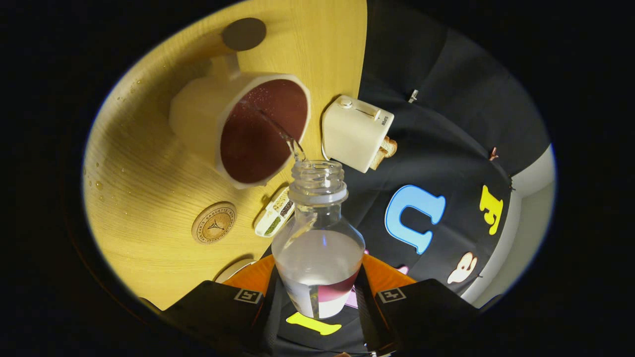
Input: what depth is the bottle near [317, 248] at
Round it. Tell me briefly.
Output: Measured from the camera, the bottle near [317, 248] is 8 centimeters away.
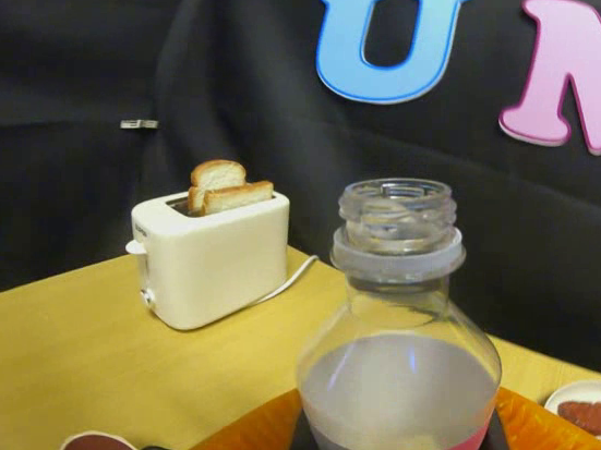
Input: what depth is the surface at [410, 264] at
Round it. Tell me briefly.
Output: Measured from the camera, the surface at [410, 264] is 8 centimeters away.
